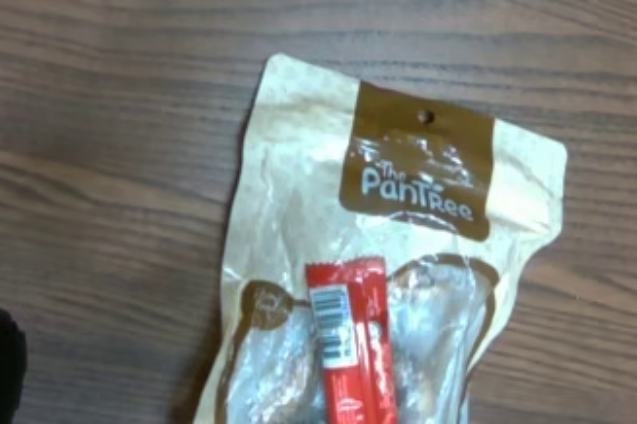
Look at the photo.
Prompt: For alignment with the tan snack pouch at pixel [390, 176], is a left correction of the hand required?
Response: no

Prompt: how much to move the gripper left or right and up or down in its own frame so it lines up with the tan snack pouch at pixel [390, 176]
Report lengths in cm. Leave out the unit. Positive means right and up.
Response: [1.7, -7.0]

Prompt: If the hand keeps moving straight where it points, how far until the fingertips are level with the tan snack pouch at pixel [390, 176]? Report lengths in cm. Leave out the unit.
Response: 16.8

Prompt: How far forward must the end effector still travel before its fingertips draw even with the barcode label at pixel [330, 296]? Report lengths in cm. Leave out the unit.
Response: 13.4

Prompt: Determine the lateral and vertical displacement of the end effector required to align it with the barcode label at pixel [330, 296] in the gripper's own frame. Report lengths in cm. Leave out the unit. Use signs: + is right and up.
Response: [-0.8, -10.9]

